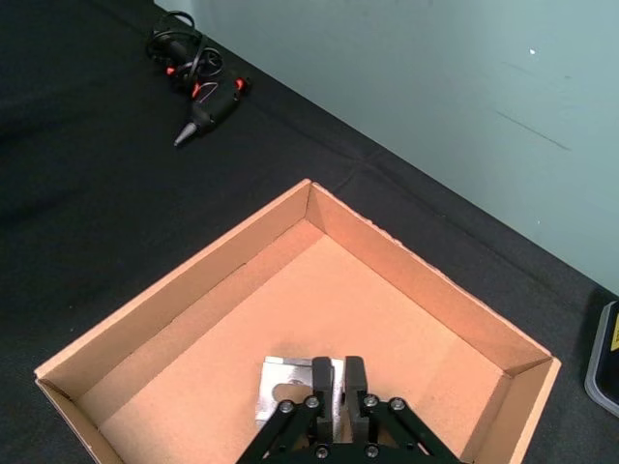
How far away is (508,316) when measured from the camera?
0.285 meters

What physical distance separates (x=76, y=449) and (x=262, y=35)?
811mm

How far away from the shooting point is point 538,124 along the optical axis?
0.532 meters

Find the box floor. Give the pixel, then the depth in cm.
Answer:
[319, 291], 27.2 cm

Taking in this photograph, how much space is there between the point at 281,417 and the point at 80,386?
0.136 m

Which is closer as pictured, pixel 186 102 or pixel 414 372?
pixel 414 372

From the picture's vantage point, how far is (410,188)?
35.2cm

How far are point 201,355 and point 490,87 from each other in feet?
1.769

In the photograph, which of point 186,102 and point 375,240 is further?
point 186,102

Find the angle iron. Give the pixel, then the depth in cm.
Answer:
[282, 391], 17.0 cm

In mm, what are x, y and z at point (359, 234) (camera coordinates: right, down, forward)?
(37, 1, 278)

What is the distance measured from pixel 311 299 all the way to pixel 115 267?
138 mm

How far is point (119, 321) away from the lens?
20.1 cm

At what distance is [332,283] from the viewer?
278mm

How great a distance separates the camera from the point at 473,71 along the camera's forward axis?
1.810ft

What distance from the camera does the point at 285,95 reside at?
0.417 metres

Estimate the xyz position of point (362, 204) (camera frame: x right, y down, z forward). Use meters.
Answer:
(0.047, -0.025, 0.334)

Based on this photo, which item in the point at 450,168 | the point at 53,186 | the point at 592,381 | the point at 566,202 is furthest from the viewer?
the point at 450,168

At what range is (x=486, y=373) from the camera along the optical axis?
25.2 centimetres
